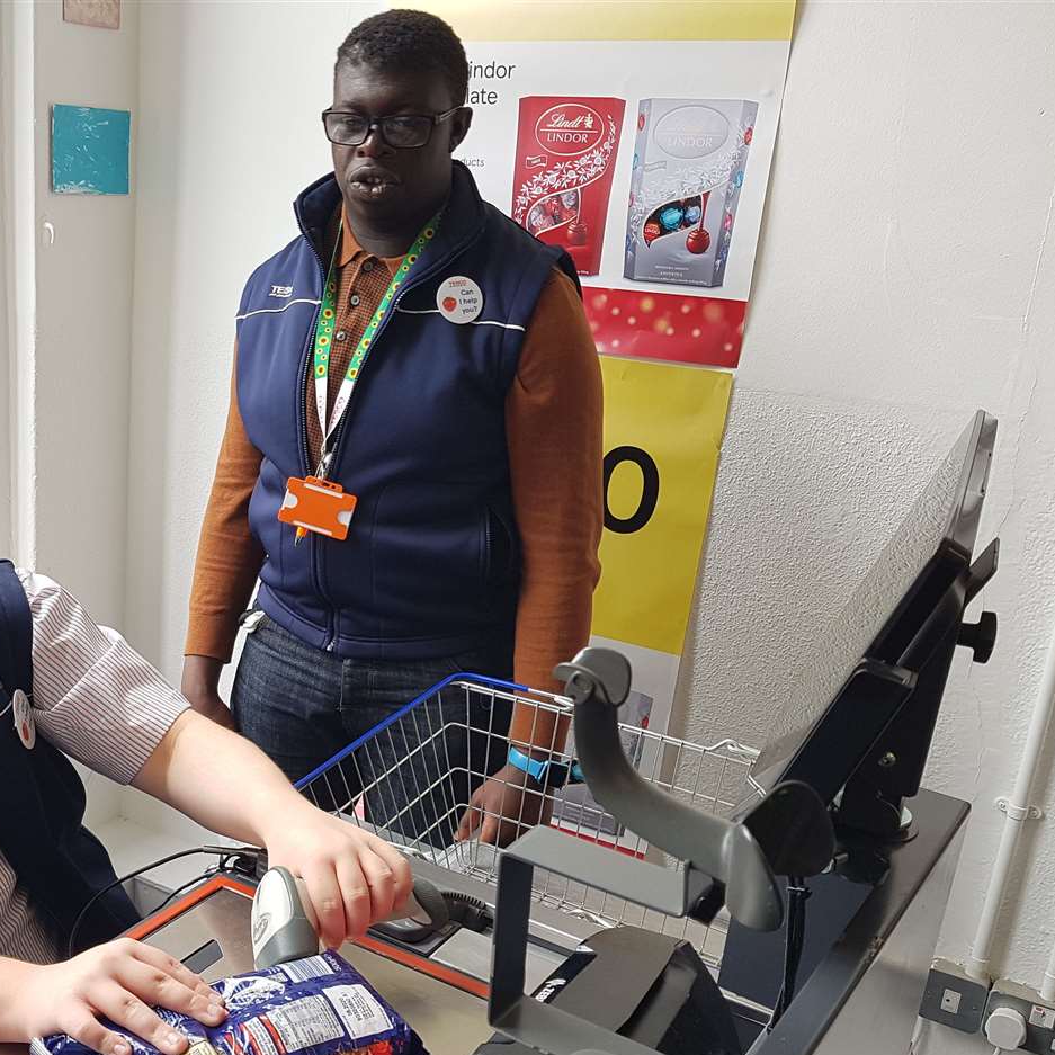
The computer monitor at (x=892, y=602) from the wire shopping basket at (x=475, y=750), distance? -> Roughly 80 centimetres.
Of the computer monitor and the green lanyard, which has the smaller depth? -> The computer monitor.
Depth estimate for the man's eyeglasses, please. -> Roughly 181 centimetres.
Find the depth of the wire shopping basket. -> Roughly 188 centimetres.
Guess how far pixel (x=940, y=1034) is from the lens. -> Roughly 220 centimetres.
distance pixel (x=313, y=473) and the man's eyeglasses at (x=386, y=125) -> Roughly 37 centimetres.
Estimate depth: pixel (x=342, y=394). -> Roughly 193 centimetres.
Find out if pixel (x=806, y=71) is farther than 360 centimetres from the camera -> No.
